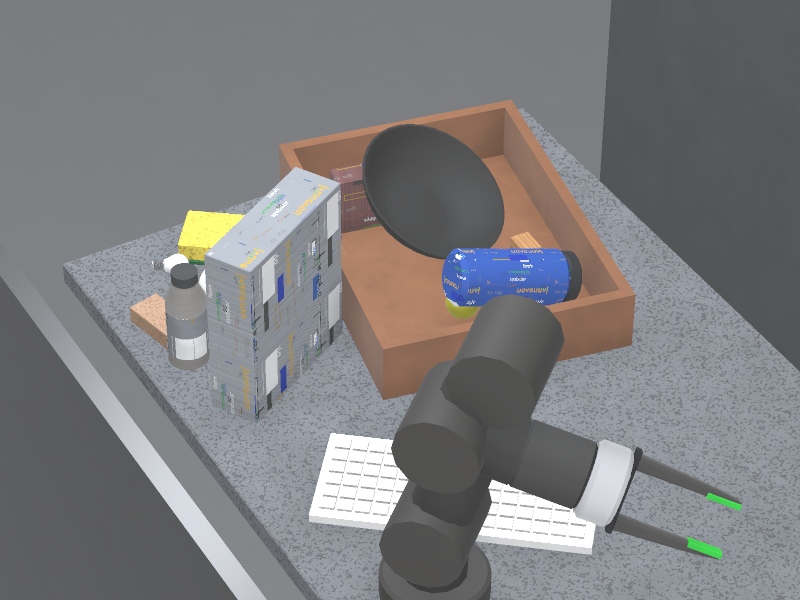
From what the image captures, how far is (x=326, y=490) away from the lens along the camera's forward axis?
2.861 metres

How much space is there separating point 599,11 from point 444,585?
7.788ft

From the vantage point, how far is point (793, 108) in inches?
123.20

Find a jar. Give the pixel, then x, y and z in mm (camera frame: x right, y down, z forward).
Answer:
(511, 275), at (126, -28, 3035)

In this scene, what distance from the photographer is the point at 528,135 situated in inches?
128.32

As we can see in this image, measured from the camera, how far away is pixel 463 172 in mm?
3208

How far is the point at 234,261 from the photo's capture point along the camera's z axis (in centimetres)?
284.2

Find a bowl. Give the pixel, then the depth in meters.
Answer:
(431, 191), 3.199 meters

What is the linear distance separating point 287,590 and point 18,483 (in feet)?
3.817

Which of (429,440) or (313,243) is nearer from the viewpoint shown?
(429,440)

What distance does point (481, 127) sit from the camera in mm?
3311

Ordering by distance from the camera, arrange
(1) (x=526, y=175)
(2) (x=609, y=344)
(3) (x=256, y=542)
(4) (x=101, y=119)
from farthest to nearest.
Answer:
(4) (x=101, y=119) > (3) (x=256, y=542) > (1) (x=526, y=175) > (2) (x=609, y=344)

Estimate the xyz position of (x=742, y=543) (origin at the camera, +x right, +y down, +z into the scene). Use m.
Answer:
(0.361, 0.257, 2.826)

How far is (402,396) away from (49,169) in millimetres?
1657

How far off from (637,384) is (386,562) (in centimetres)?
46.4

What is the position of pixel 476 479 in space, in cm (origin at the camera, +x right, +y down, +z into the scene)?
(7.4, 17.5, 260.9)

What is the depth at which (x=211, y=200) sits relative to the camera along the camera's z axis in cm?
445.1

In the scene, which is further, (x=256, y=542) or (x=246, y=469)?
(x=256, y=542)

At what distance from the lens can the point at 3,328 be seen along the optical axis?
2502 millimetres
